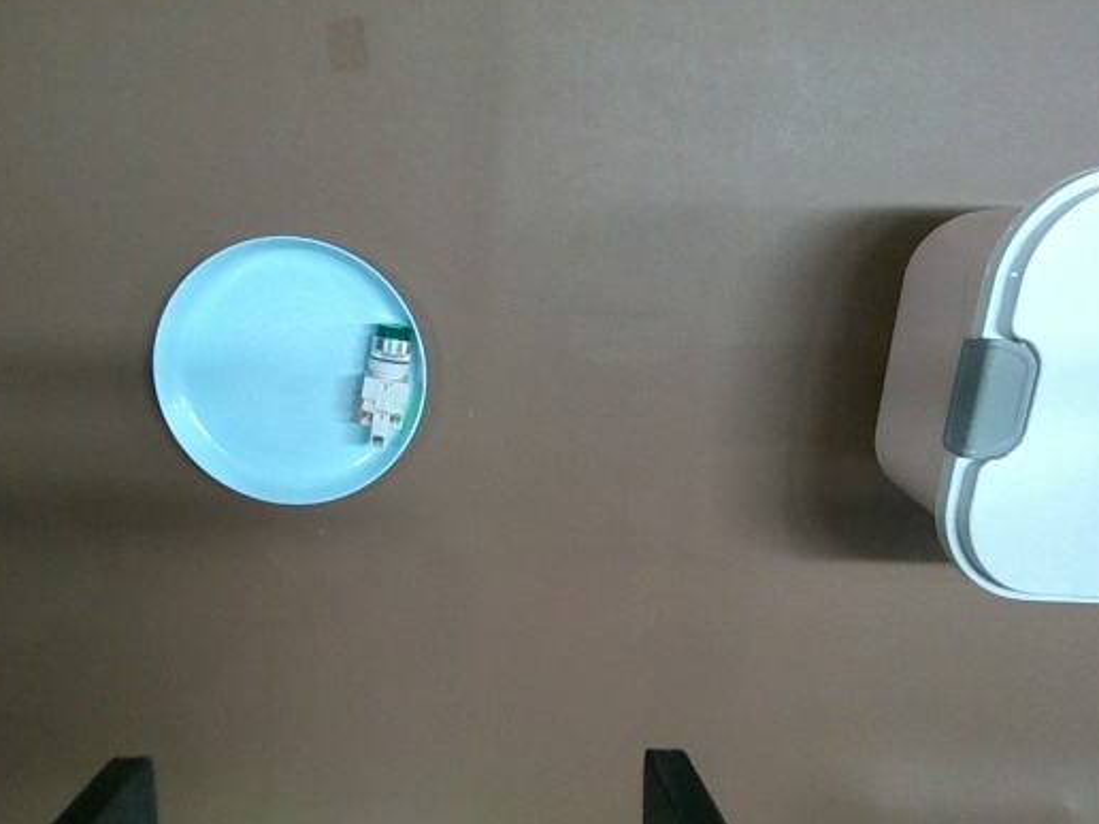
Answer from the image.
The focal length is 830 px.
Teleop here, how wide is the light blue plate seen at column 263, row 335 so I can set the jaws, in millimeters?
185 mm.
